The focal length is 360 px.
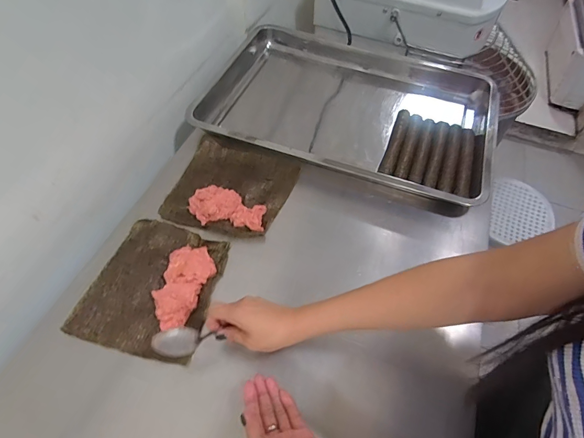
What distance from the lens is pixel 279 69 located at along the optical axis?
2.934 feet

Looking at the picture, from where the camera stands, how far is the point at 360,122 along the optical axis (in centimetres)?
84.4

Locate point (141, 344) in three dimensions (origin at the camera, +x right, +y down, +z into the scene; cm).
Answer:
(-20.9, 17.4, 52.2)

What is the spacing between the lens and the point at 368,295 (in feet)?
1.337

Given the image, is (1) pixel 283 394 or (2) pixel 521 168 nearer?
(1) pixel 283 394

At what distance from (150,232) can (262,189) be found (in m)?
0.203

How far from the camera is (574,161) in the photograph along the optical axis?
5.726ft

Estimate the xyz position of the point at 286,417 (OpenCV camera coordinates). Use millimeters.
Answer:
(-5, 228, 423)

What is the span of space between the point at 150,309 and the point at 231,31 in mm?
625

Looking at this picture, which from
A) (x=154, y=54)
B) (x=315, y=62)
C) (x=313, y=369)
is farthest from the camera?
(x=315, y=62)

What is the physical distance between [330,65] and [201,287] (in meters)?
0.621

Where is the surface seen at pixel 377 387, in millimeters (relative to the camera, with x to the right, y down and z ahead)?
(114, 222, 475)

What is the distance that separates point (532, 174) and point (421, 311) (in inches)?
75.38

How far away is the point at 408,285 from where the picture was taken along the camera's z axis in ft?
1.250

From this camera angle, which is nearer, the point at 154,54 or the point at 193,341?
the point at 193,341

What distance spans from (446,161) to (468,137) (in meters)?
0.090

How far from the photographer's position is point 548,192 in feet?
6.076

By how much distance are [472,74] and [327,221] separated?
50.4 centimetres

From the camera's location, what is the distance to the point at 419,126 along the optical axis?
729 millimetres

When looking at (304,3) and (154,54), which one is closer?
(154,54)

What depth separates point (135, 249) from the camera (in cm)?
59.4

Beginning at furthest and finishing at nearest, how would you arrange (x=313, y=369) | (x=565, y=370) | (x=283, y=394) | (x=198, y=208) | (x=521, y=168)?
(x=521, y=168) → (x=198, y=208) → (x=313, y=369) → (x=283, y=394) → (x=565, y=370)

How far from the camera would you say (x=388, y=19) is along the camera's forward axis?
3.140 ft
